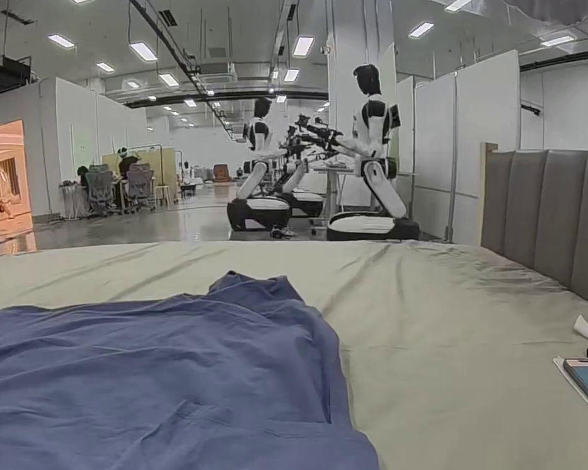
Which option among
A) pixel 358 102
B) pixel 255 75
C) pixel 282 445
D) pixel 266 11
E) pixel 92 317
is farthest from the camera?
pixel 255 75

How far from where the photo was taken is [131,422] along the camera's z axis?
25.8 cm

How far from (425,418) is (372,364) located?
4.24 inches

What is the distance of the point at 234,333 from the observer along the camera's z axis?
0.449 metres

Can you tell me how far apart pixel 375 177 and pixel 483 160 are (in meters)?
1.609

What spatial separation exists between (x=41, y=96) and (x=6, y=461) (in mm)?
8341

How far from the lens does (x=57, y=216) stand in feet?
21.510

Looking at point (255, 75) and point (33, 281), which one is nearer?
point (33, 281)

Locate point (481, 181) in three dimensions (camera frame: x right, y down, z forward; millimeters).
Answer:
(689, -230, 1239)

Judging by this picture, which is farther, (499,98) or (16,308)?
(499,98)

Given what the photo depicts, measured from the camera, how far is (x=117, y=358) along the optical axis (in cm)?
36.2

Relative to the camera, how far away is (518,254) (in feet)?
3.235

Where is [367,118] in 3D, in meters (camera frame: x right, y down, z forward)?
(0.554, -0.889, 2.645)

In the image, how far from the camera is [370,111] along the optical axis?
259.3 centimetres

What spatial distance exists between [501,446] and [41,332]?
611 mm

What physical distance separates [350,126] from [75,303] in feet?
20.524

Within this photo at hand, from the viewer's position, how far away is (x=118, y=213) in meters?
6.727

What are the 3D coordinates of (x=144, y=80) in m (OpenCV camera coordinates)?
(-3.459, -3.988, 7.968)

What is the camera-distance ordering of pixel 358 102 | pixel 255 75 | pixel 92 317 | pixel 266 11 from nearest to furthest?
pixel 92 317 < pixel 358 102 < pixel 266 11 < pixel 255 75

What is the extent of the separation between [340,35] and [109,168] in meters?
5.163

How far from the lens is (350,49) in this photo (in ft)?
19.929

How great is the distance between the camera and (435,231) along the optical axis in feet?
12.786

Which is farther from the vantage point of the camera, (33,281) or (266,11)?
(266,11)
